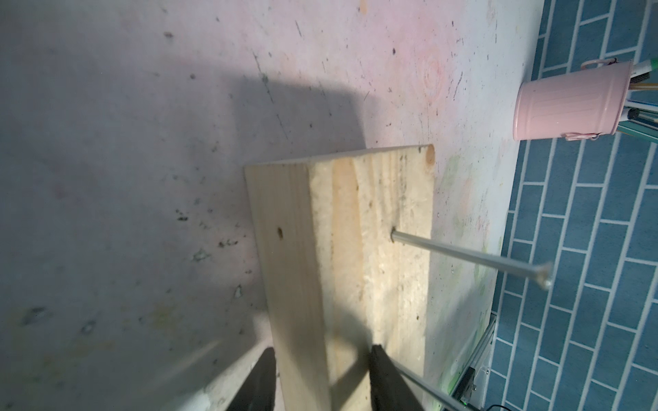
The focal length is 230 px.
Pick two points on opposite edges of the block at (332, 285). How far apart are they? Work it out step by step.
Actual size ≈ 8.1 cm
Opposite edges: (266, 294), (429, 272)
Size in pixels = √((429 − 266)² + (294 − 272)²) = 164 px
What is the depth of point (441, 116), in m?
0.199
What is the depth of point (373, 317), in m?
0.090
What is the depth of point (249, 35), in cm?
8.1
